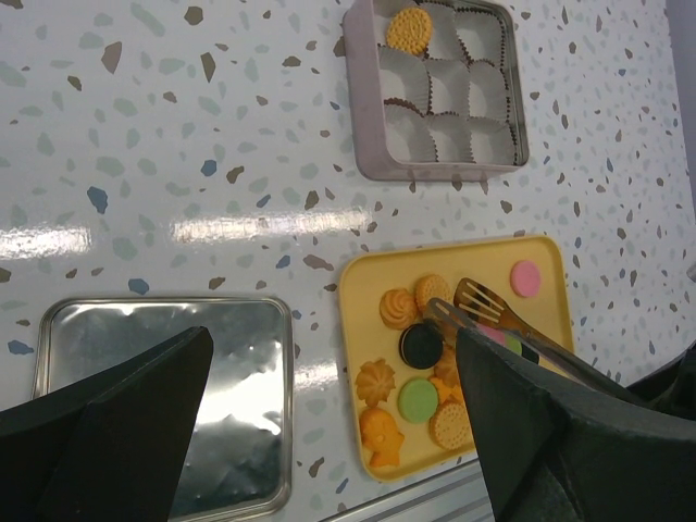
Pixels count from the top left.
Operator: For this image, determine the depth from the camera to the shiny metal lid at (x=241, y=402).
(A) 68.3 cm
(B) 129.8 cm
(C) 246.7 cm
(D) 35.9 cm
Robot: (D)
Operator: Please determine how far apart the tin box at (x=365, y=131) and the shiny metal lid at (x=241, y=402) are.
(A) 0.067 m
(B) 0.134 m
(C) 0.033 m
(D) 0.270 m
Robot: (D)
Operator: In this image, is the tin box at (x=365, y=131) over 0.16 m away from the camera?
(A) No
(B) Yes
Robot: (B)
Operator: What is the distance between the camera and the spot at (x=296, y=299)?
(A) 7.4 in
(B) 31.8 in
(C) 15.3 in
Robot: (C)
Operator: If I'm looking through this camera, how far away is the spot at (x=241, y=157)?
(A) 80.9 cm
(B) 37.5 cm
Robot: (B)
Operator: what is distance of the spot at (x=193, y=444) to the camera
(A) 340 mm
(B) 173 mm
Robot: (A)
